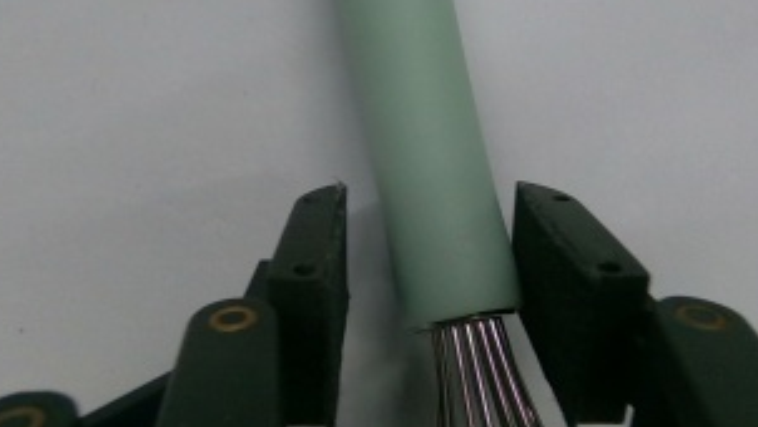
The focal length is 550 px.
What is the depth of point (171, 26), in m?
0.123
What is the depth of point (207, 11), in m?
0.124
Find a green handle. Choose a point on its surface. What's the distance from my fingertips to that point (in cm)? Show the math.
Where the fingertips would meet: pixel (420, 234), depth: about 11.4 cm
Green handle: pixel (450, 242), depth: about 8.5 cm
Ahead = object depth - fingertip depth = 8.5 - 11.4 = -2.9 cm
Right of the fingertips: about 0.2 cm
Down from the fingertips: about -0.1 cm
Straight-line distance = sqrt(ahead^2 + right^2 + down^2) = sqrt((-2.9)^2 + 0.2^2 + (-0.1)^2) = 2.9 cm
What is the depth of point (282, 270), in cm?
7.2
